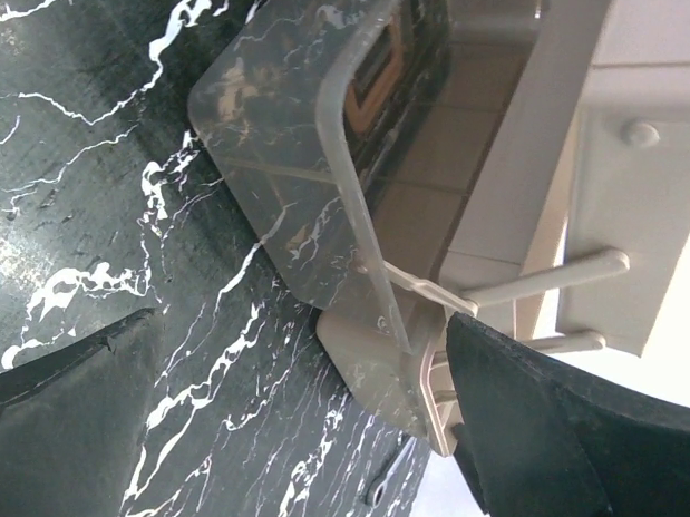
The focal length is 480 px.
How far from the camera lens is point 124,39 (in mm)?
213

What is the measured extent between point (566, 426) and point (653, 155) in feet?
0.43

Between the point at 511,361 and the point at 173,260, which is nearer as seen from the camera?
the point at 511,361

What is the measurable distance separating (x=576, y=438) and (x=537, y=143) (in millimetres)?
306

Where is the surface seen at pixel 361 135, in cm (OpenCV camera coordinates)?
(1.4, -11.0, 43.4)

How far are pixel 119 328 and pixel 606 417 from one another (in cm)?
10.4

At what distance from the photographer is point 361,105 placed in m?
0.42

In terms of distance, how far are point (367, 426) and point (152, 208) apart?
437 mm

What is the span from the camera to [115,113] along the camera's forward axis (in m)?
0.22

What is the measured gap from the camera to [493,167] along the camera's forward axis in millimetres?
343

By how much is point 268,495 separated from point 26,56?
372mm

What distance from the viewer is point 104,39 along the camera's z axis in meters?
0.20

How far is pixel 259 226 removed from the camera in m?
0.31

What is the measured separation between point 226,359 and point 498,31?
0.47 m

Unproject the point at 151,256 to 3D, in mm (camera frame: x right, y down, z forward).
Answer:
(-104, -1, 250)

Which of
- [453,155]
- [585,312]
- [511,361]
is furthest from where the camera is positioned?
[453,155]

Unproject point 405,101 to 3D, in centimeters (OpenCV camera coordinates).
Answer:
(6.1, -16.2, 50.4)

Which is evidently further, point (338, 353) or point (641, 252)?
point (338, 353)

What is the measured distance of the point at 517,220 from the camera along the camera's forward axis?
305 millimetres

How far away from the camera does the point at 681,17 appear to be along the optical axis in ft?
0.58

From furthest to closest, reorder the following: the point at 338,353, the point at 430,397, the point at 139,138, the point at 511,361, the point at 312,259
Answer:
1. the point at 338,353
2. the point at 430,397
3. the point at 312,259
4. the point at 139,138
5. the point at 511,361

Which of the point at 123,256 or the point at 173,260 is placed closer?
the point at 123,256

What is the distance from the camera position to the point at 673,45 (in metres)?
0.17
